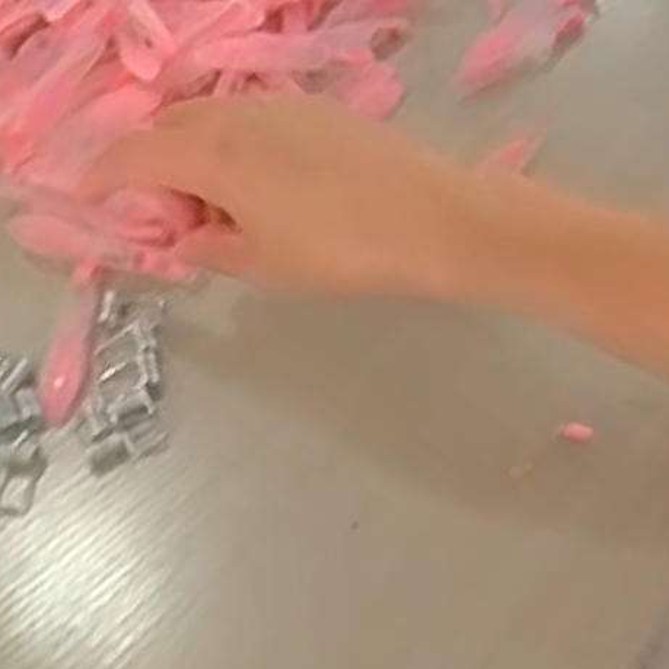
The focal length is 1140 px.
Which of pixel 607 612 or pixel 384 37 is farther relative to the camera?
pixel 384 37

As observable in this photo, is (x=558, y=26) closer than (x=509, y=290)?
No

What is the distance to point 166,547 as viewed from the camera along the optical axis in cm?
38.3

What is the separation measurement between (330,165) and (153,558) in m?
0.141

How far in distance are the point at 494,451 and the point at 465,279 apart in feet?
0.267

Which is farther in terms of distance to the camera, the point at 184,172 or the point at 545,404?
the point at 545,404

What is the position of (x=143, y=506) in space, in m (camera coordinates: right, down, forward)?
(-0.063, 0.056, 0.392)

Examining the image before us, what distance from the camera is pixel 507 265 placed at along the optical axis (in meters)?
0.328

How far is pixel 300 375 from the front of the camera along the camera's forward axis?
1.335 feet

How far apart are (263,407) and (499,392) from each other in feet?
0.270

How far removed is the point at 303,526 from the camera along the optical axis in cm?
38.3

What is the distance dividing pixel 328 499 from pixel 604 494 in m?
0.091

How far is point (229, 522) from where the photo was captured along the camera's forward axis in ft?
1.263

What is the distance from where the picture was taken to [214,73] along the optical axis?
477 millimetres

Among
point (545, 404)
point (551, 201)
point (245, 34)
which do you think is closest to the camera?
point (551, 201)

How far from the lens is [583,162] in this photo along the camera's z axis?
0.463m

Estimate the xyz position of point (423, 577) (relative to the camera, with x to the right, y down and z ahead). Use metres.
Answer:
(0.029, 0.076, 0.371)

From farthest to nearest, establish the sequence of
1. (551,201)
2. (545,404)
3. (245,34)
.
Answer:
(245,34) > (545,404) > (551,201)

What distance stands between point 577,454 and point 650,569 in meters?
0.044

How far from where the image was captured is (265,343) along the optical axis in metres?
0.414

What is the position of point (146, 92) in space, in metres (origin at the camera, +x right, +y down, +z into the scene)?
(-0.078, -0.101, 0.472)

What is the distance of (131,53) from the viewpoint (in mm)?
485

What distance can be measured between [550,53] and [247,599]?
267 millimetres
